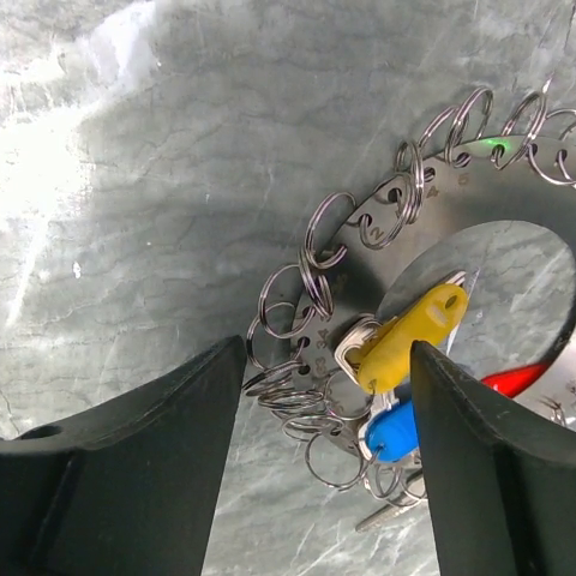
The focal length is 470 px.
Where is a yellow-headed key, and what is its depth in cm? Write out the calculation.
Pixel: (436, 315)
Edge pixels: (361, 387), (462, 289)
Span in the image = sqrt((462 - 361)^2 + (387 - 289)^2) = 141 px
Physical span ≈ 4.8 cm
Depth = focal length * physical span / span in the image = 470 * 4.8 / 141 = 16.0 cm
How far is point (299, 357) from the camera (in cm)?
16.1
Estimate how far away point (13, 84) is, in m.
0.101
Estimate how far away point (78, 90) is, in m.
0.105
